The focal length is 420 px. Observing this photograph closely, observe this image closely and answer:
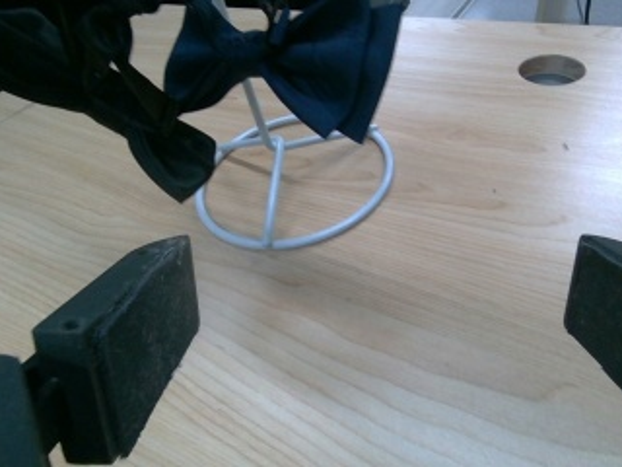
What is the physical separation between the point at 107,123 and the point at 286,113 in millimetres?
191

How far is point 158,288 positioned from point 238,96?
0.334m

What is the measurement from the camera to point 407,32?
41.1cm

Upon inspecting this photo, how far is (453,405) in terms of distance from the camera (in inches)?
6.76

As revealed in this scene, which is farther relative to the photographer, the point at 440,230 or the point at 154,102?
the point at 440,230

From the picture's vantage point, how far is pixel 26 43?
0.509ft

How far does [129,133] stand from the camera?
17.7 cm

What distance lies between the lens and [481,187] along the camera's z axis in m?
0.250

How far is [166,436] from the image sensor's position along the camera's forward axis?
0.192m

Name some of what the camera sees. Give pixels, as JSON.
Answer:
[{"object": "white wire rack", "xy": [271, 183]}, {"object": "dark bow ties", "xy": [276, 53]}]

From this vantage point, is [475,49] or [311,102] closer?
[311,102]

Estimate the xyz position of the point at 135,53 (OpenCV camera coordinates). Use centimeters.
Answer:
(-20.4, -21.0, 51.0)

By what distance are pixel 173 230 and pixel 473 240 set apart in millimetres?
187

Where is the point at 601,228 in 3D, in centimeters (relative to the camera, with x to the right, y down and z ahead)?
(15.5, -0.3, 21.2)

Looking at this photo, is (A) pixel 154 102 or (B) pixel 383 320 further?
(B) pixel 383 320

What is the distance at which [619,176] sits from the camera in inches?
9.16

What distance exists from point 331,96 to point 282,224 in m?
0.124

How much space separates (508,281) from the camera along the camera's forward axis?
8.04 inches
